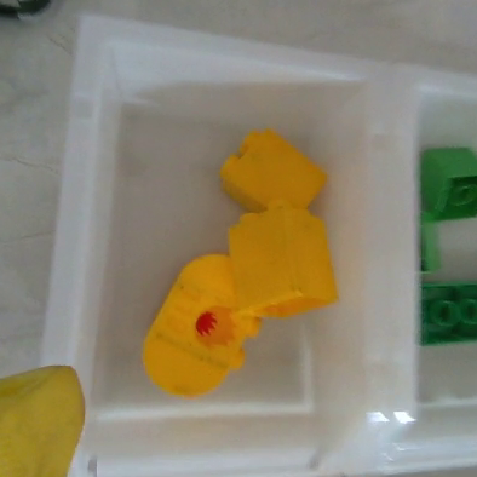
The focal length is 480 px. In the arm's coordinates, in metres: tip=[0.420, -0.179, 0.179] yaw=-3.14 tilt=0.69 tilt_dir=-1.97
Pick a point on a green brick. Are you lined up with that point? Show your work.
Green brick: pixel (457, 179)
Where the gripper would land if lowered vertically: (217, 340)
Error right in the image ~ 0.129 m
Error up in the image ~ 0.081 m
Image right, in the arm's axes = (cos(yaw), sin(yaw)) = (cos(-3.14), sin(-3.14)) = (-1.000, -0.002)
Image up, in the arm's axes = (-sin(yaw), cos(yaw)) = (0.002, -1.000)
Move = error right * image right + error up * image up = 0.129 * (-1.000, -0.002) + 0.081 * (0.002, -1.000) = (-0.129, -0.081) m
Goal = tip + move = (0.420, -0.179) + (-0.129, -0.081) = (0.291, -0.260) m
Distance to move = sqrt((-0.129)**2 + (-0.081)**2) = 0.152 m
Lined up (within 0.02 m)? 0.152 >= 0.02, so no
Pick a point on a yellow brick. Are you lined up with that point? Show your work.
Yellow brick: pixel (268, 171)
Where the gripper would land if lowered vertically: (217, 340)
Error right in the image ~ 0.021 m
Error up in the image ~ 0.076 m
Image right, in the arm's axes = (cos(yaw), sin(yaw)) = (cos(-3.14), sin(-3.14)) = (-1.000, -0.002)
Image up, in the arm's axes = (-sin(yaw), cos(yaw)) = (0.002, -1.000)
Move = error right * image right + error up * image up = 0.021 * (-1.000, -0.002) + 0.076 * (0.002, -1.000) = (-0.021, -0.076) m
Goal = tip + move = (0.420, -0.179) + (-0.021, -0.076) = (0.399, -0.255) m
Distance to move = sqrt((-0.021)**2 + (-0.076)**2) = 0.079 m
Lined up (within 0.02 m)? 0.079 >= 0.02, so no
